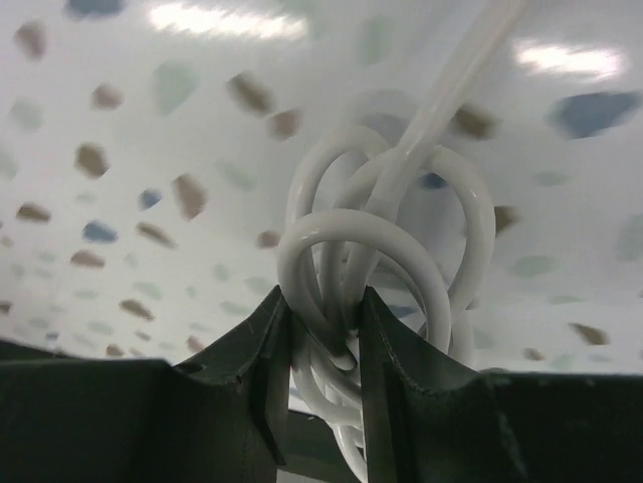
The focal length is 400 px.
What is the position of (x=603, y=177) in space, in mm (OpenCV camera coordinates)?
(76, -20, 109)

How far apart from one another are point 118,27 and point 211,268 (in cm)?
9.8

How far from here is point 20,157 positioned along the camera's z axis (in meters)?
0.154

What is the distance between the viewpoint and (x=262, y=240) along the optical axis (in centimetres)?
15.7

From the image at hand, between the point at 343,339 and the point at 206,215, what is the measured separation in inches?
2.79

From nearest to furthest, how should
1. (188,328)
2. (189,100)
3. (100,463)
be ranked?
(100,463) → (189,100) → (188,328)

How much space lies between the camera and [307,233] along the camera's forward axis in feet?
0.365

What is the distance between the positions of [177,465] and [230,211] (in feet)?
0.372

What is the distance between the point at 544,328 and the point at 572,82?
9.9 cm

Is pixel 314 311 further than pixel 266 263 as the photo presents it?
No

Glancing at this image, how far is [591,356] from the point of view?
16.2 centimetres

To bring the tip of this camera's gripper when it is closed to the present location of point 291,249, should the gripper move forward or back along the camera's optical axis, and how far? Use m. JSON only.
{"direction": "back", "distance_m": 0.035}

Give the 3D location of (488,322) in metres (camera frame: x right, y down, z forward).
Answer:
(0.065, 0.031, 0.162)

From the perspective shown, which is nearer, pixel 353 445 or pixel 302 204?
pixel 302 204

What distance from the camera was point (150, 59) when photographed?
0.375 feet

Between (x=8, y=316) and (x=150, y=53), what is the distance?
244mm

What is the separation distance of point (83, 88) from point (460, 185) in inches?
4.78

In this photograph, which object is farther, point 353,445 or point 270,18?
point 353,445

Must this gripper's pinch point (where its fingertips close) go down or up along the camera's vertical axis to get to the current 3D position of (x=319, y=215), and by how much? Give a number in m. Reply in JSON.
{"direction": "up", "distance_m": 0.027}

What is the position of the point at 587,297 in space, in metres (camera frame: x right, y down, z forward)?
(0.093, 0.018, 0.141)

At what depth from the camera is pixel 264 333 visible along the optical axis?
0.097 meters

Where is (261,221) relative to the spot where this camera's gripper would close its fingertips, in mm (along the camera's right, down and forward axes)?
(-24, -28, 1)

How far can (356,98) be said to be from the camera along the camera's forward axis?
109mm

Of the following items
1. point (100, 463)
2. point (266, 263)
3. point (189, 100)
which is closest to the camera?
point (100, 463)

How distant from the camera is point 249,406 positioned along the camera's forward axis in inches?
2.62

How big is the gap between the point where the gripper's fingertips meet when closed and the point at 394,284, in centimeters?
2.9

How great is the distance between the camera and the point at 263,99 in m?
0.115
